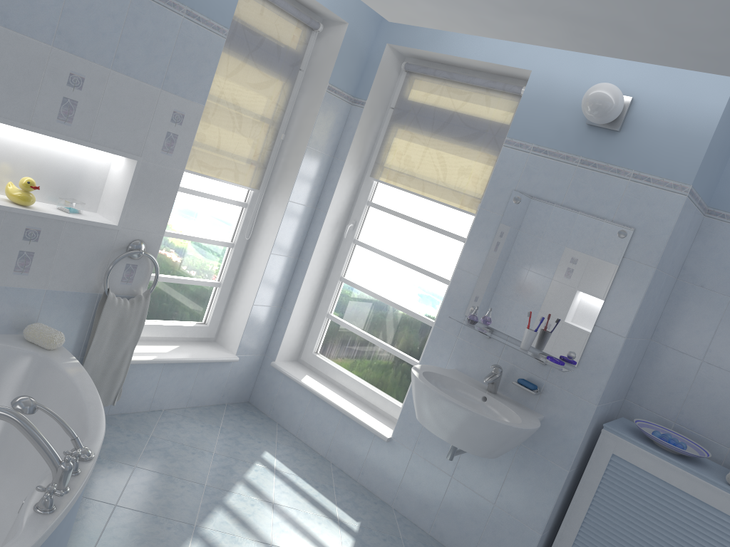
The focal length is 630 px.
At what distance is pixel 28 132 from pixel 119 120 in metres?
0.37

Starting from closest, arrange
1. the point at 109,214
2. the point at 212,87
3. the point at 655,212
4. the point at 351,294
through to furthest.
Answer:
the point at 655,212, the point at 109,214, the point at 212,87, the point at 351,294

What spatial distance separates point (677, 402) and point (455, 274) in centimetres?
126

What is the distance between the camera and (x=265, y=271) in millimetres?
3799

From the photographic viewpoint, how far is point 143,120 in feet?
9.38

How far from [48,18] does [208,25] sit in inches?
28.8

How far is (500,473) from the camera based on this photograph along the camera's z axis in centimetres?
308

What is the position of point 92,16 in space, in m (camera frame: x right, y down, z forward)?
(-1.09, -1.03, 2.53)

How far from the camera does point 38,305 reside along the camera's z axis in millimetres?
2794

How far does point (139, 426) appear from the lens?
130 inches

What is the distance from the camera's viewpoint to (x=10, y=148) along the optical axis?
2.66m

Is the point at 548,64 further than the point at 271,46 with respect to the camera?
No

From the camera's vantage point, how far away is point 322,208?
3905 mm

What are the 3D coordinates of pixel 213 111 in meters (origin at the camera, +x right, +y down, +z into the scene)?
(-0.80, -0.85, 3.32)

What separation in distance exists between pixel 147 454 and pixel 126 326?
628 millimetres

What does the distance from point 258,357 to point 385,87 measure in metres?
1.87

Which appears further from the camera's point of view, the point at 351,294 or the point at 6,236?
the point at 351,294

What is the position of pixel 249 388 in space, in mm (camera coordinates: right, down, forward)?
(-742, 742, 4074)

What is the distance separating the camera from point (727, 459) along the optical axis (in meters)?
2.97

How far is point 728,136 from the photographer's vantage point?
291 cm

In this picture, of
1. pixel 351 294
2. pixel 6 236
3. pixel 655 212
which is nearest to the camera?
pixel 6 236

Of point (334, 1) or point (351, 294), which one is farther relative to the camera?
point (351, 294)

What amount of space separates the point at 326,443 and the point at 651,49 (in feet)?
8.60
